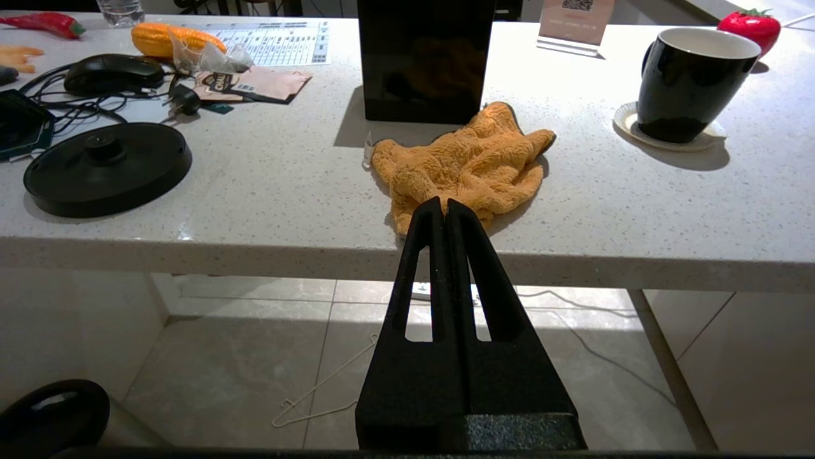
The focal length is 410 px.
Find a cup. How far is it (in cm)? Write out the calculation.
Position in the image: (700, 59)
Edges: (646, 52), (725, 105)
Apparent size = sqrt((725 - 646)^2 + (105 - 52)^2) = 95 px
Physical size ≈ 9.8 cm
Distance = focal length * physical size / apparent size = 410 * 9.8 / 95 = 42.3 cm
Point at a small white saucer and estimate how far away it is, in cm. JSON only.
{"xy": [711, 138], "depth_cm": 47.1}
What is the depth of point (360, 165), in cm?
43.2
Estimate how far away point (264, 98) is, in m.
0.538
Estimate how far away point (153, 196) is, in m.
0.380
